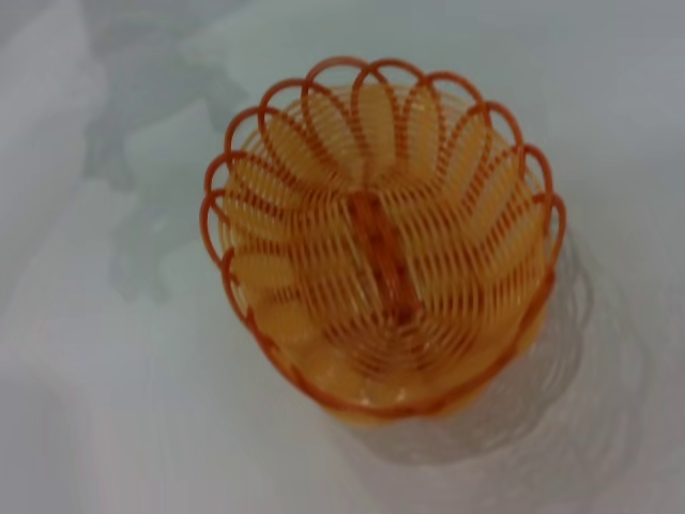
Q: So how far away from us is the surface at x=556, y=323 in this picture?
A) 19.9 cm
B) 28.1 cm
A: B
Q: So how far away from us is the surface at x=389, y=354 in this picture?
A) 80.6 cm
B) 142.2 cm
C) 45.7 cm
D) 25.9 cm
A: D
Q: So how far away from us is the basket at pixel x=380, y=247 in this picture?
A) 13.6 cm
B) 28.9 cm
C) 6.4 cm
D) 61.5 cm
A: B
Q: So how far away from us is the surface at x=443, y=374 in this picture?
A) 24.9 cm
B) 44.7 cm
C) 80.0 cm
A: A
Q: So how far away from us is the surface at x=611, y=152 in this picture?
A) 63.8 cm
B) 33.9 cm
A: B
Q: So how far away from us is the surface at x=537, y=206 in this picture?
A) 40.9 cm
B) 26.0 cm
A: B
